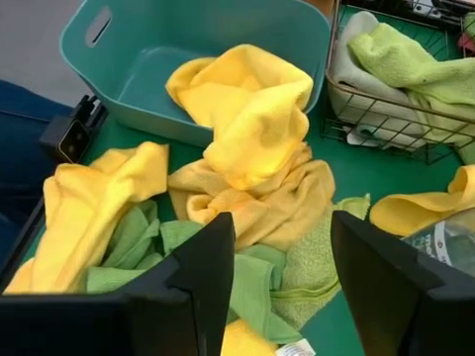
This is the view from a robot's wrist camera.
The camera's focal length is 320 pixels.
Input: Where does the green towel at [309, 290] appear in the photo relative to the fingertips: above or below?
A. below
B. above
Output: A
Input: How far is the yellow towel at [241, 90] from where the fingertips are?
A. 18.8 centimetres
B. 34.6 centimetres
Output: B
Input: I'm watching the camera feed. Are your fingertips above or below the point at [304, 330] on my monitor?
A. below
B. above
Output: B
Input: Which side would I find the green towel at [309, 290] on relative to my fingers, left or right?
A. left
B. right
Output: B
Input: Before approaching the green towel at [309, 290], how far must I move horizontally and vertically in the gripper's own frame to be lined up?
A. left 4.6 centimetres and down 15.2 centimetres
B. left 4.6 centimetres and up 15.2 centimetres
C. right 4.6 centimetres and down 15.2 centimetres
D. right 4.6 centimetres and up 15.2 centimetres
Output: C
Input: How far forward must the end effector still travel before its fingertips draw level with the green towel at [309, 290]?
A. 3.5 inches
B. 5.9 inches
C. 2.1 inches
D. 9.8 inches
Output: B
